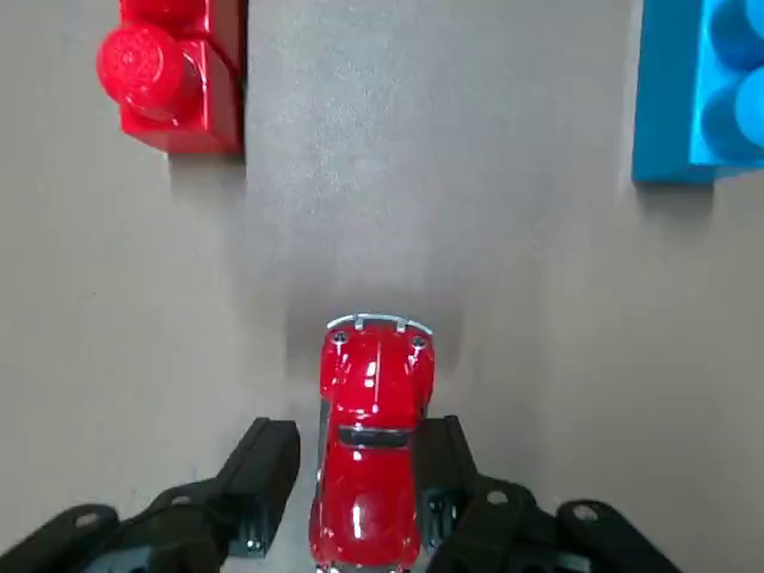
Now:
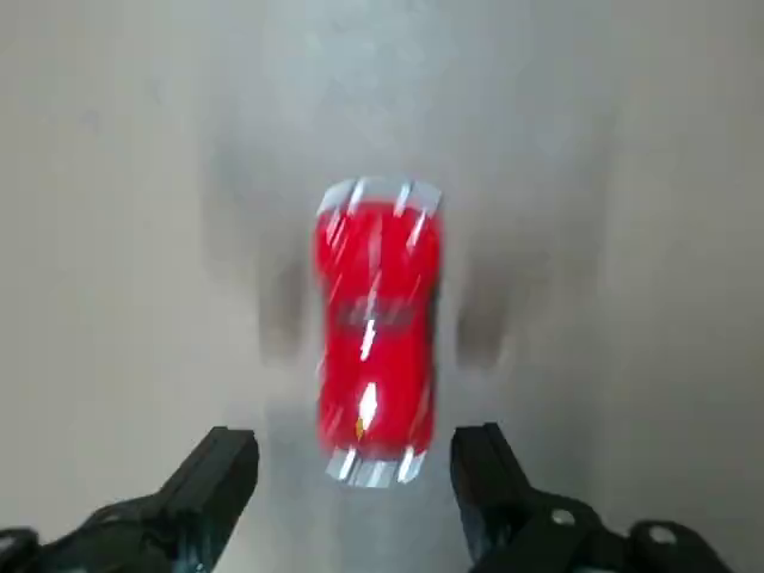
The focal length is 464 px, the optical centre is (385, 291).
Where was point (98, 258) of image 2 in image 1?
out of view
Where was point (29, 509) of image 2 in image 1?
out of view
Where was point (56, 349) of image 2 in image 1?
out of view
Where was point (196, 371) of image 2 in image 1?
out of view
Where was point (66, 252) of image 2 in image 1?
out of view
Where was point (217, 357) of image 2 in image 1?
out of view
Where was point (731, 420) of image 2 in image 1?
out of view
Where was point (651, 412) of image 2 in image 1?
out of view
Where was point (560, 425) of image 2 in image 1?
out of view
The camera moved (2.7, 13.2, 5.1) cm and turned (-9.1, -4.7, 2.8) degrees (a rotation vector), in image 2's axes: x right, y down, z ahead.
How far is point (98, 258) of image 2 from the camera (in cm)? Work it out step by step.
Same point in image 1: out of view, so can't triangulate
Depth by eye ≈ 18.6 cm
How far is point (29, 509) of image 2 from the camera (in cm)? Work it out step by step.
Same point in image 1: out of view, so can't triangulate
Depth by eye ≈ 21.6 cm
